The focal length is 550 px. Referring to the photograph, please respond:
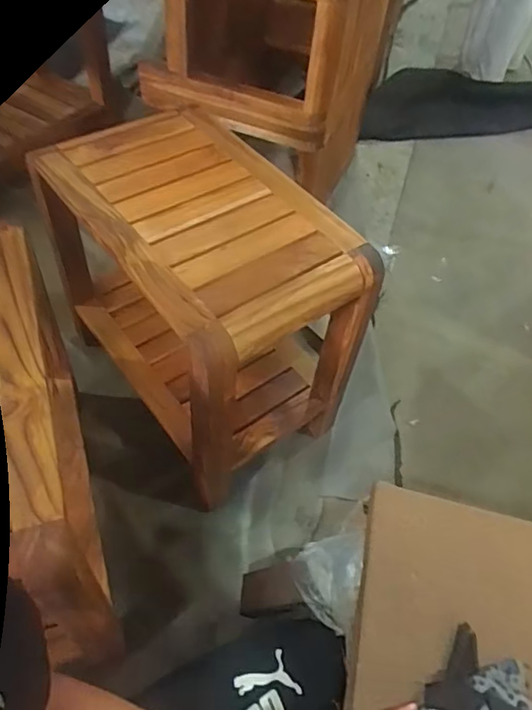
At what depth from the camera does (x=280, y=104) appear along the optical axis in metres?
1.299

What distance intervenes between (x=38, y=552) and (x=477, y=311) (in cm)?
123.4

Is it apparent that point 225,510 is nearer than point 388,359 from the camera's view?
Yes

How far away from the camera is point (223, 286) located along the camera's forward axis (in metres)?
0.730

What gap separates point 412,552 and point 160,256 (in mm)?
495

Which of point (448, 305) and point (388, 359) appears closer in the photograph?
point (388, 359)

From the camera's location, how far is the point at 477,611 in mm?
597

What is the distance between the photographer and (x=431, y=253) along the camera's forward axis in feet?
5.082

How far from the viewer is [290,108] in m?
1.277

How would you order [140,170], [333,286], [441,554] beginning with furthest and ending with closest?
1. [140,170]
2. [333,286]
3. [441,554]

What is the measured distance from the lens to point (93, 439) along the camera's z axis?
1.074m

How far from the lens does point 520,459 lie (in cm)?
107.2

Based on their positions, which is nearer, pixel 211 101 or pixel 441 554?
pixel 441 554

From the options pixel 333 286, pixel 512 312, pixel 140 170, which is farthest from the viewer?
pixel 512 312

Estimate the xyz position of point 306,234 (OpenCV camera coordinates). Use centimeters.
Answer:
(5.7, -17.2, 78.3)

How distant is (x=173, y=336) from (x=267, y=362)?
19.9 centimetres

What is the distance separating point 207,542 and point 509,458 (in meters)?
0.603

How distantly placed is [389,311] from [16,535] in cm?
104.2

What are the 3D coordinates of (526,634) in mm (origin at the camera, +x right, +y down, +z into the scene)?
(279, 300, 591)

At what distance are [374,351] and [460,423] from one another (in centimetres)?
24.2

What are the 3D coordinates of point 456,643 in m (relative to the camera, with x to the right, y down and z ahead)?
(0.193, 0.292, 0.557)

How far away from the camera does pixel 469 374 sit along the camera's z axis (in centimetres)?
124.8

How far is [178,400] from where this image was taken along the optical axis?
99.4 cm
